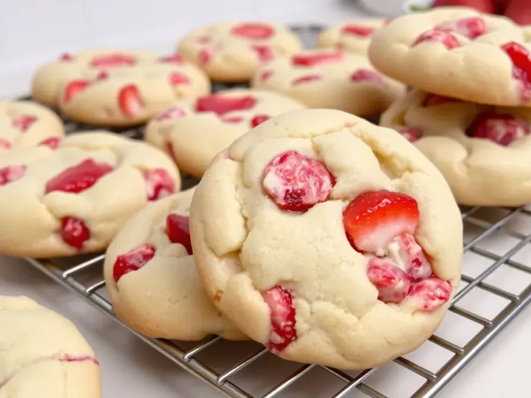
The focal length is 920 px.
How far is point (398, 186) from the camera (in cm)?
27.4
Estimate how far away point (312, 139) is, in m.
0.277
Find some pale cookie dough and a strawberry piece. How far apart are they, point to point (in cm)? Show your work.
Pale cookie dough: pixel (310, 247), depth ≈ 25.5 cm
Strawberry piece: pixel (379, 219), depth ≈ 25.9 cm
Offset across the image ≈ 2.1 cm
Depth offset = 25.9 − 25.5 = 0.4 cm
Total distance = √(offset across the image² + depth offset²) = √(2.1² + 0.4²) = 2.1 cm
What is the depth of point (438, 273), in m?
0.268
